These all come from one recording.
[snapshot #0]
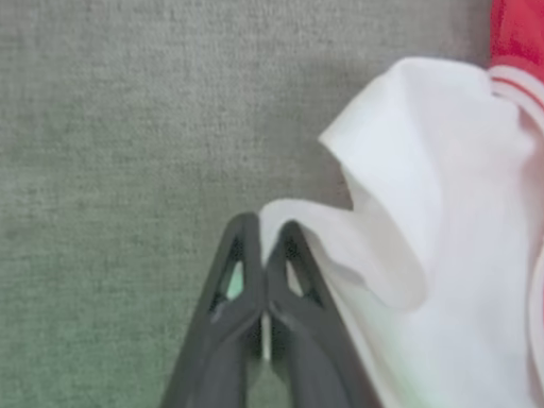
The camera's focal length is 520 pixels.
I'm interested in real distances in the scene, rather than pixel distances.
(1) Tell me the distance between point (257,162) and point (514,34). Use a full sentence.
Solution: Point (257,162) and point (514,34) are 83 millimetres apart.
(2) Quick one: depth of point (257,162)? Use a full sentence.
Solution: The camera sees point (257,162) at a depth of 135 millimetres.
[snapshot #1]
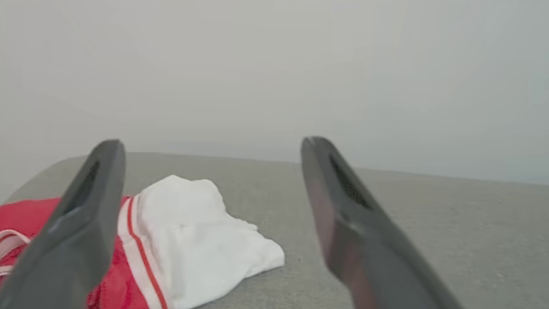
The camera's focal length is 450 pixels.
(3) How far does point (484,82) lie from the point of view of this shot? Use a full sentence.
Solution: The depth of point (484,82) is 643 millimetres.
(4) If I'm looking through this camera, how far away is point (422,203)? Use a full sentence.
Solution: The range from the camera to point (422,203) is 465 millimetres.
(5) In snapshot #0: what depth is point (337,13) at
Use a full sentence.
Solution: The depth of point (337,13) is 143 millimetres.
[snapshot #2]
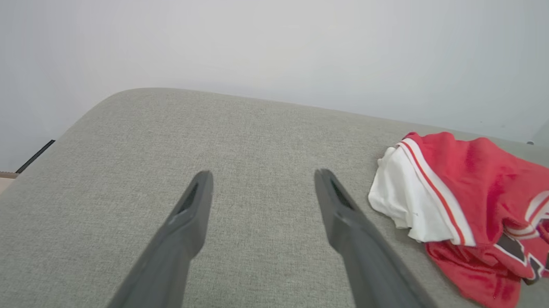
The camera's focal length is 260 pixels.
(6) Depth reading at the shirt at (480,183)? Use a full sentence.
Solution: From the lens, the shirt at (480,183) is about 242 millimetres away.
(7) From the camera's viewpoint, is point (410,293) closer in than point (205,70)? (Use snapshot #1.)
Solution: Yes
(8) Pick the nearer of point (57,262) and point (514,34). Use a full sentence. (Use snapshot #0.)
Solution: Comparing point (57,262) and point (514,34), the smaller distance from the camera belongs to point (57,262).
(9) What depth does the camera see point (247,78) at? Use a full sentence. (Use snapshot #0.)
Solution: Relative to the camera, point (247,78) sits at a depth of 136 millimetres.
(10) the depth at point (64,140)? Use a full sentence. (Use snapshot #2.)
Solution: The z-distance from the camera to point (64,140) is 337 millimetres.
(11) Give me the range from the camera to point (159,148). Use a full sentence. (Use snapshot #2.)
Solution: The range from the camera to point (159,148) is 328 millimetres.
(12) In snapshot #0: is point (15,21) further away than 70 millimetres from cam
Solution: Yes
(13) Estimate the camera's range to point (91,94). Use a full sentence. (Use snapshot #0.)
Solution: Point (91,94) sits 128 millimetres from the camera.
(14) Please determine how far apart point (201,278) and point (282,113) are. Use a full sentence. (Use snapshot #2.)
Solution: Point (201,278) and point (282,113) are 280 millimetres apart.
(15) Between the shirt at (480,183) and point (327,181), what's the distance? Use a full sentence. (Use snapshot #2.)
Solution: The real-world distance between the shirt at (480,183) and point (327,181) is approximately 228 millimetres.
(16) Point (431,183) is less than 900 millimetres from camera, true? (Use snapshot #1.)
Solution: Yes
